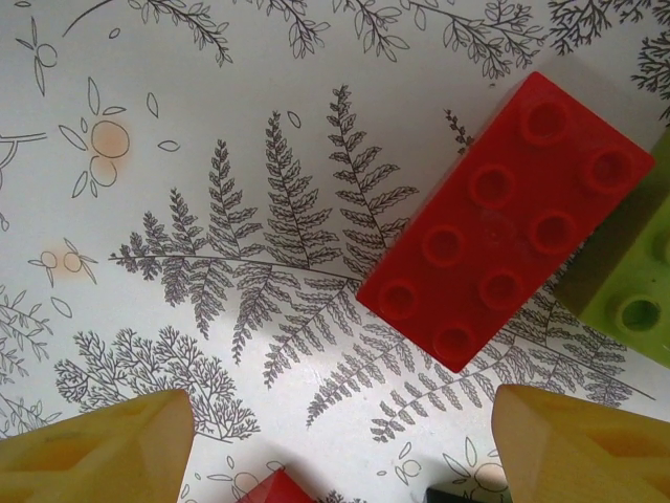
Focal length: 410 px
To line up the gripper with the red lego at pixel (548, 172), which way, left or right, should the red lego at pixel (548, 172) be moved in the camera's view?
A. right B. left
B. left

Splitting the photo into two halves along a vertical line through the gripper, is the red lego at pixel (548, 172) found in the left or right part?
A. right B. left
A. right

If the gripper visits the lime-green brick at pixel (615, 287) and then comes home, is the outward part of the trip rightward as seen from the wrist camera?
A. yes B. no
A. yes

